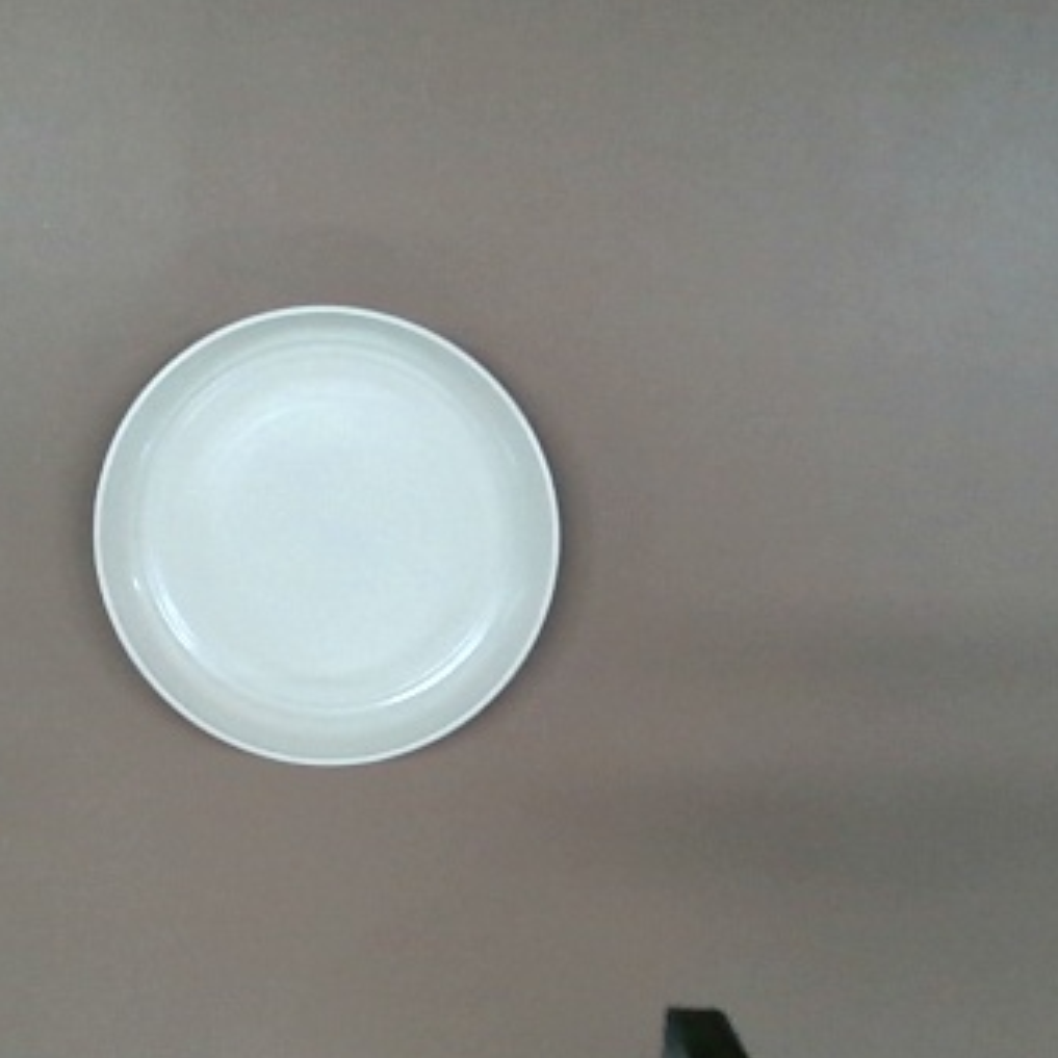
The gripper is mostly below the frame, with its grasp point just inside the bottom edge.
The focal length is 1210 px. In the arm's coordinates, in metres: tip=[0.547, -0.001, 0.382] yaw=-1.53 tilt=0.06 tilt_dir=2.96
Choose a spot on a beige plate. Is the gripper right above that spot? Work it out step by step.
Beige plate: at (326, 538)
Where the gripper would land: (377, 576)
Gap right in the image ≈ -0.022 m
Gap up in the image ≈ 0.018 m
Image right, in the arm's axes = (cos(yaw), sin(yaw)) = (cos(-1.53), sin(-1.53)) = (0.041, -0.999)
Image up, in the arm's axes = (-sin(yaw), cos(yaw)) = (0.999, 0.041)
Move = gap right × image right + gap up × image up = -0.022 × (0.041, -0.999) + 0.018 × (0.999, 0.041) = (0.017, 0.023) m
Goal = tip + move = (0.547, -0.001) + (0.017, 0.023) = (0.564, 0.022) m
Length of the move = √(0.017² + 0.023²) = 0.029 m
Lined up (within 0.02 m)? 0.029 ≥ 0.02, so no
